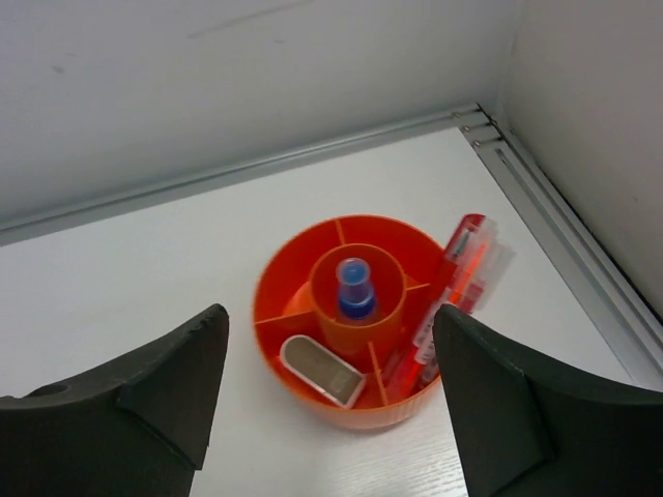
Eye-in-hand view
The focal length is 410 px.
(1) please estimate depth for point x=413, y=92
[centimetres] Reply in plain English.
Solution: Approximately 51.9 cm.
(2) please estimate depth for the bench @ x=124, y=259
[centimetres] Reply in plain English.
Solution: Approximately 43.0 cm.
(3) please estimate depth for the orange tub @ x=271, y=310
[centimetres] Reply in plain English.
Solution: Approximately 31.1 cm.
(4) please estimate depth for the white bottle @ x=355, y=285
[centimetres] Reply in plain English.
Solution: Approximately 21.9 cm.
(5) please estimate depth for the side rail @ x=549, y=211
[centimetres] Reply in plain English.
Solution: Approximately 44.1 cm.
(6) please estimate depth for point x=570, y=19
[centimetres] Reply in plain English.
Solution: Approximately 40.8 cm.
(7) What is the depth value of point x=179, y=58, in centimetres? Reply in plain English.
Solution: That's 41.6 cm.
